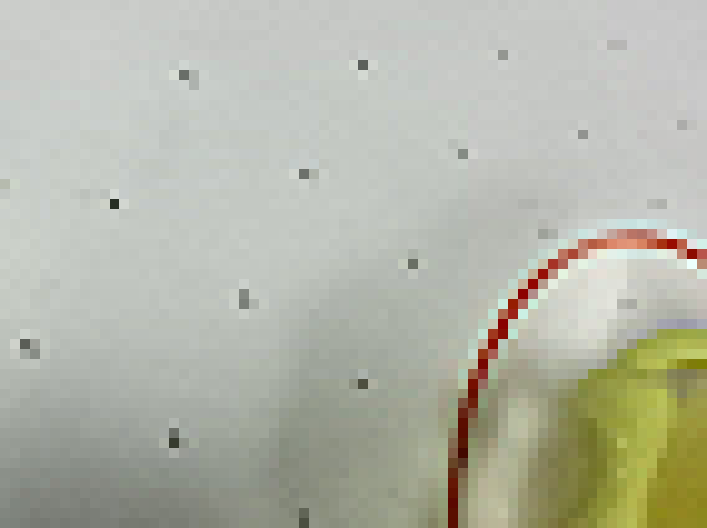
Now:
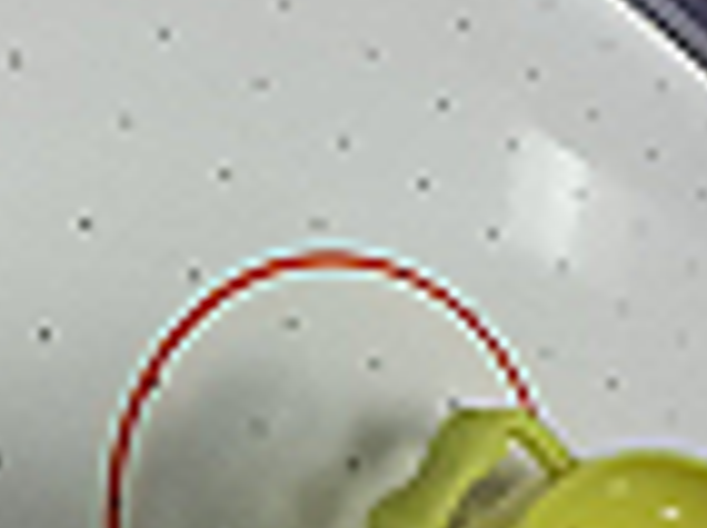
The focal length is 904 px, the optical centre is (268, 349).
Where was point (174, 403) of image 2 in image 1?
[521, 361]
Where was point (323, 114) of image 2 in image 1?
[671, 94]
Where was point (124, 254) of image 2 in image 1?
[491, 192]
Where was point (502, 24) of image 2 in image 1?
out of view
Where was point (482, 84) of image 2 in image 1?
out of view
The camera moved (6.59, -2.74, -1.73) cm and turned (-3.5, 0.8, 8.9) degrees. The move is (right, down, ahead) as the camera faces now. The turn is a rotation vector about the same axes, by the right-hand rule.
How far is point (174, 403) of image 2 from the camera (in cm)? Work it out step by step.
In image 1: (521, 361)
Lens distortion: small
With the camera's turn undone = (521, 361) rotated by (3.5, -0.8, -8.9) degrees = (503, 268)
Shift in x = 503 − 174 = 329 px
Pixels from centre = 503 − 268 = 235 px
Depth = (focal length × move right − pixels from centre × move ahead) ÷ shift = (904 × 6.59 − 235 × (-1.73)) ÷ 329 = (5957.36 − (-406.55)) ÷ 329 = 6363.91 ÷ 329 = 19.3 cm
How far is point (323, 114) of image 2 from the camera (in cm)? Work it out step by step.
In image 1: (671, 94)
Lens distortion: small
With the camera's turn undone = (671, 94) rotated by (3.5, -0.8, -8.9) degrees = (615, -25)
Shift in x = 615 − 323 = 292 px
Pixels from centre = 615 − 268 = 347 px
Depth = (focal length × move right − pixels from centre × move ahead) ÷ shift = (904 × 6.59 − 347 × (-1.73)) ÷ 292 = (5957.36 − (-600.31)) ÷ 292 = 6557.67 ÷ 292 = 22.5 cm
